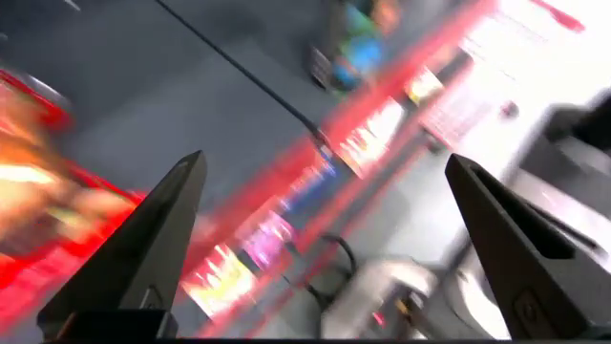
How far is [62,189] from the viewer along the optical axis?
20.8cm

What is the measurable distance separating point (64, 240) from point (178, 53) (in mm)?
224

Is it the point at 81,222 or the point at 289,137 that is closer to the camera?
the point at 81,222

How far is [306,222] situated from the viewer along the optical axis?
70.2 centimetres

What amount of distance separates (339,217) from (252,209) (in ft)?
2.958

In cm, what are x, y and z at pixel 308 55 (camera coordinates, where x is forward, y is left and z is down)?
(35.7, -0.4, -14.1)

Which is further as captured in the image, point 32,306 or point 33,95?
point 33,95

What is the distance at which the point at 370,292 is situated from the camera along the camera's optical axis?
1010mm

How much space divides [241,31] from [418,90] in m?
0.682

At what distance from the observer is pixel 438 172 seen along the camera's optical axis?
143.2 centimetres

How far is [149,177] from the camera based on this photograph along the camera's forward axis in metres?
0.271

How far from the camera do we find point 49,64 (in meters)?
0.321

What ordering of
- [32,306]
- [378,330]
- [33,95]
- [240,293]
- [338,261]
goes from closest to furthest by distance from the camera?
1. [32,306]
2. [33,95]
3. [240,293]
4. [378,330]
5. [338,261]

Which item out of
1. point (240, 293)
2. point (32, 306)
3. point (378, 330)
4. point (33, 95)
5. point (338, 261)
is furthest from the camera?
point (338, 261)

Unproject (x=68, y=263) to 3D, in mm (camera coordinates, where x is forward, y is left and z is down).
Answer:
(223, 170, 60)

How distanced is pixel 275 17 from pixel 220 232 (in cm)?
27.5

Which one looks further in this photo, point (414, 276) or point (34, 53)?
point (414, 276)

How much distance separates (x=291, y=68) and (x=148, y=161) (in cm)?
17.8

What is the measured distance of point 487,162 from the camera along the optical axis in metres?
1.477

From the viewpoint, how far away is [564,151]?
515mm

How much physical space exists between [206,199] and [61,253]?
0.105m

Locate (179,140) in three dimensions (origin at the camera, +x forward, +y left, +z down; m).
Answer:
(0.291, 0.118, -0.036)

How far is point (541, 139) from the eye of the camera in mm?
529
